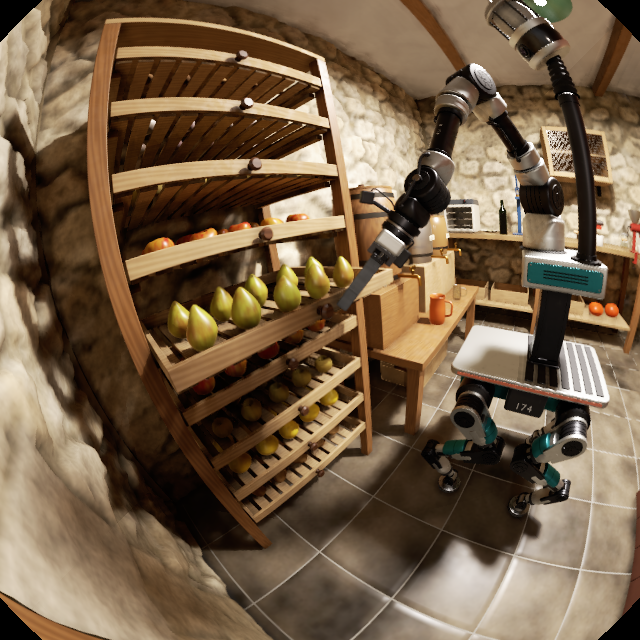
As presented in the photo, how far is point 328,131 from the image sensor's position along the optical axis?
626 mm

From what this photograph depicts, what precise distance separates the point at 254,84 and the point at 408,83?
229.5cm

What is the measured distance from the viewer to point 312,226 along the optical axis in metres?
0.63

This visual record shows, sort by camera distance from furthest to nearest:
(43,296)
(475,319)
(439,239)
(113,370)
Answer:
(475,319)
(439,239)
(113,370)
(43,296)

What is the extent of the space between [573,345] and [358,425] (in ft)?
3.10

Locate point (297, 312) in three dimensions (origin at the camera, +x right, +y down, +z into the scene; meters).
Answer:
(-0.040, -0.013, 0.449)

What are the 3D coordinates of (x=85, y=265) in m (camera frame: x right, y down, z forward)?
(-0.770, -0.179, 0.574)

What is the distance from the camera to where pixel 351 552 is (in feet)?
2.12

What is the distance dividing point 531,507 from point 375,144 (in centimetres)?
234.6

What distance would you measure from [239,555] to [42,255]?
4.123 feet

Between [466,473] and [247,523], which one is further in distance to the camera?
[466,473]

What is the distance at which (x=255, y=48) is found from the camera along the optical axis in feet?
1.36

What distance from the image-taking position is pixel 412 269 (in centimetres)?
106.2

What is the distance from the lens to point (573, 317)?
1.41m

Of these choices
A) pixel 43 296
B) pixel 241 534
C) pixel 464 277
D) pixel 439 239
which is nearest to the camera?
pixel 43 296

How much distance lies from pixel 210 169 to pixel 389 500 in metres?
1.23

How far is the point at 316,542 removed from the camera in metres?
0.70

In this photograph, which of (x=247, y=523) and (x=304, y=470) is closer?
(x=247, y=523)

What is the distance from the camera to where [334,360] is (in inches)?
38.05

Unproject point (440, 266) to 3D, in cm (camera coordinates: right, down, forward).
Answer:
(79.6, -35.3, 153.3)

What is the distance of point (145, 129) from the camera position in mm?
333

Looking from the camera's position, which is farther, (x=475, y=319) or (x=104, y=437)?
(x=475, y=319)

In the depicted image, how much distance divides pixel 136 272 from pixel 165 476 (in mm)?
992
